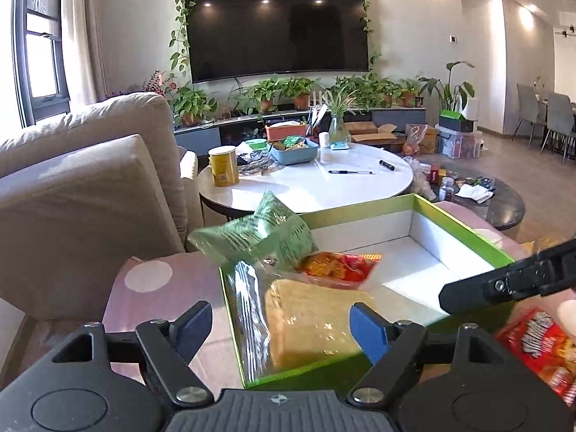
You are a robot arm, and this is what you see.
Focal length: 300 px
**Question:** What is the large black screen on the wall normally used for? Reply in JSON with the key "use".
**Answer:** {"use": "watching shows, films and other video"}

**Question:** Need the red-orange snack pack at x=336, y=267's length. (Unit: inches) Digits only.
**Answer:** 2.8

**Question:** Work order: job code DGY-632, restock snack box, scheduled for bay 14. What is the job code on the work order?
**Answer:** The job code is DGY-632.

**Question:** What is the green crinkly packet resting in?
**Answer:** The open green-edged box

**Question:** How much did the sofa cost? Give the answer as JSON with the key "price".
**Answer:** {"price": "can't tell from the photo"}

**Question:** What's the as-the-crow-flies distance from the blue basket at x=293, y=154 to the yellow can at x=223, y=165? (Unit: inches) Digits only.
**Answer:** 10.8

